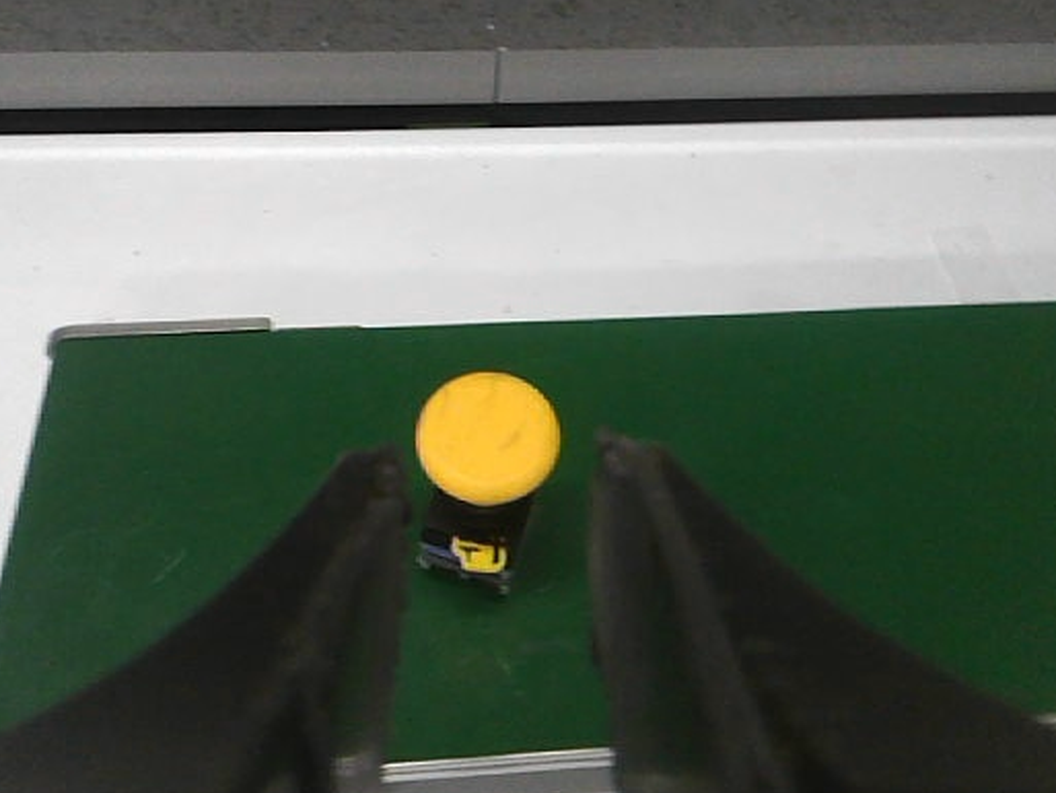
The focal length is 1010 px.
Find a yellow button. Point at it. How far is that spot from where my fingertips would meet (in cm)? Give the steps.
Where the fingertips would meet: pixel (492, 572), depth ~ 11.6 cm
Yellow button: pixel (486, 429), depth ~ 28.2 cm
Ahead = object depth - fingertip depth = 28.2 - 11.6 = 16.6 cm
Right of the fingertips ~ -0.2 cm
Down from the fingertips ~ 0.7 cm
Total distance = sqrt(ahead**2 + right**2 + down**2) = sqrt(16.6**2 + (-0.2)**2 + 0.7**2) = 16.6 cm
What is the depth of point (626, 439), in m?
0.367
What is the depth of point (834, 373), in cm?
37.7
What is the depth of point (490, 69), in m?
0.511
